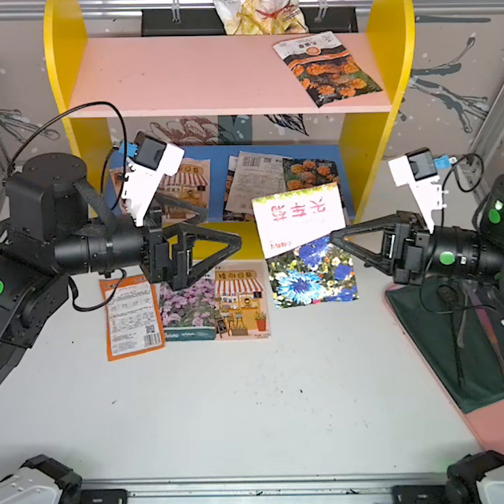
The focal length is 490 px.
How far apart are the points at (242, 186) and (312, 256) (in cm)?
39.5
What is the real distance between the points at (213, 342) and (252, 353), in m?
0.078
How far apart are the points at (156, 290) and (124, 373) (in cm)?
17.0
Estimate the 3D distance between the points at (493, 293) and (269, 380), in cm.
47.4
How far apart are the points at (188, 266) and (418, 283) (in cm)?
25.0
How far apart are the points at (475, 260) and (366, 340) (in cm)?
44.6
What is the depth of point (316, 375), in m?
0.891
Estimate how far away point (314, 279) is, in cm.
61.1
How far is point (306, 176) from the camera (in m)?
1.003
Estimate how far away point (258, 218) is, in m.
0.611
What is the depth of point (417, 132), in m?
1.246
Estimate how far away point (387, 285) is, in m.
1.003
